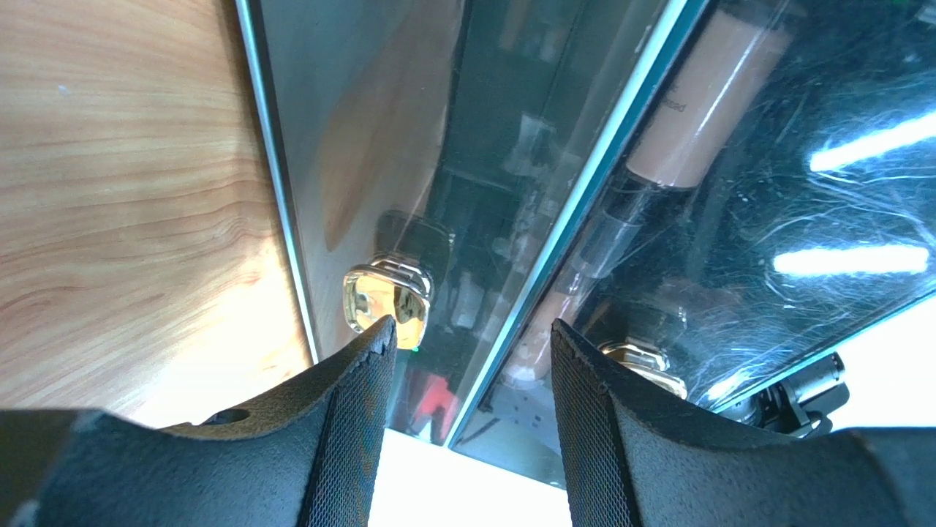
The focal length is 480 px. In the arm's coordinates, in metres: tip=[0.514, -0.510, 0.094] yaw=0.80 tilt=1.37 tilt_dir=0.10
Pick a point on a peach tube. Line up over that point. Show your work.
Peach tube: at (703, 104)
Going straight down, the gripper lands at: (411, 311)
Offset right in the image ≈ 0.062 m
Offset up in the image ≈ 0.056 m
Image right, in the arm's axes = (cos(yaw), sin(yaw)) = (cos(0.80), sin(0.80)) = (0.697, 0.717)
Image up, in the arm's axes = (-sin(yaw), cos(yaw)) = (-0.717, 0.697)
Move = offset right * image right + offset up * image up = 0.062 * (0.697, 0.717) + 0.056 * (-0.717, 0.697) = (0.003, 0.083) m
New position = tip + move = (0.514, -0.510) + (0.003, 0.083) = (0.517, -0.427) m
Length of the move = sqrt(0.003^2 + 0.083^2) = 0.083 m
Lined up before moving (within 0.02 m)? 0.083 >= 0.02, so no
